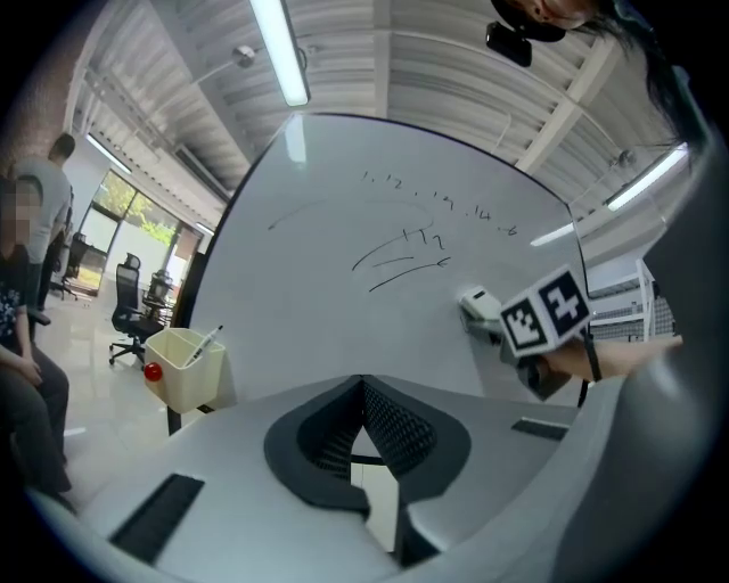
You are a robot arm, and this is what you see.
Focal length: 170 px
Input: which is nearer, the surface at (295, 314) or the surface at (330, 410)
Output: Of the two, the surface at (295, 314) and the surface at (330, 410), the one nearest the camera is the surface at (330, 410).
Input: Give me the depth of the surface at (483, 308).
Output: The surface at (483, 308) has a depth from the camera of 10.7 inches.
Input: How far is the surface at (295, 314) from the surface at (335, 166)?
Output: A straight line from the surface at (295, 314) to the surface at (335, 166) would be 14.2 inches long.
Input: Which one is deeper in the image, the surface at (324, 251) or the surface at (335, 166)?
Output: Comparing the surface at (335, 166) with the surface at (324, 251), the object at greater depth is the surface at (335, 166).
Input: How far from the camera would you say the surface at (297, 226) is?
Output: The scene depth at the surface at (297, 226) is 12.8 inches.
Input: How much distance separates the camera from the surface at (512, 238)?
Output: The surface at (512, 238) is at a depth of 14.4 inches.
Input: How far are the surface at (483, 308) and the surface at (512, 238) from each other?
Output: The surface at (483, 308) and the surface at (512, 238) sit about 10.4 inches from each other.
Input: I want to know how far the surface at (324, 251) is from the surface at (330, 410).
Output: As the crow flies, the surface at (324, 251) to the surface at (330, 410) is 11.2 inches.
